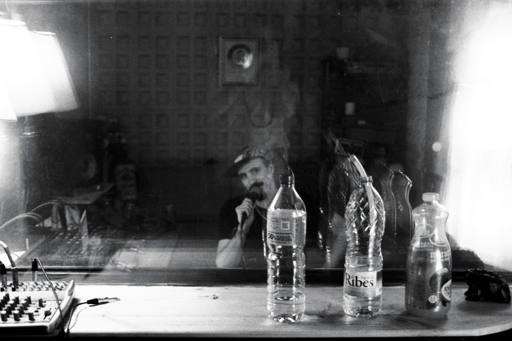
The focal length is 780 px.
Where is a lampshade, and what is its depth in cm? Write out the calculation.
Position in the image: (55, 69)
Edge pixels: (41, 32), (70, 109)
Span in pixels = √((70 − 41)² + (109 − 32)²) = 82 px
Real span ≈ 19.0 cm
Distance from the camera = focal length × real span / span in pixels = 780 × 19.0 / 82 = 180.7 cm
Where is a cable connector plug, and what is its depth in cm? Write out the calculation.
Position in the image: (102, 300)
Edge pixels: (85, 302), (120, 298)
Span in pixels = √((120 − 85)² + (302 − 298)²) = 35 px
Real span ≈ 7.3 cm
Distance from the camera = focal length × real span / span in pixels = 780 × 7.3 / 35 = 162.7 cm
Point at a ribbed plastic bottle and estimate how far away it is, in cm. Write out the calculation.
Position in the image: (285, 254)
Edge pixels: (285, 321), (286, 175)
Span in pixels = √((286 − 285)² + (321 − 175)²) = 146 px
Real span ≈ 31.9 cm
Distance from the camera = focal length × real span / span in pixels = 780 × 31.9 / 146 = 170.4 cm
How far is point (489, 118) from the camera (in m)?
1.81
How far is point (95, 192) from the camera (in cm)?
179.9
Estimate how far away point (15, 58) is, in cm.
178.1
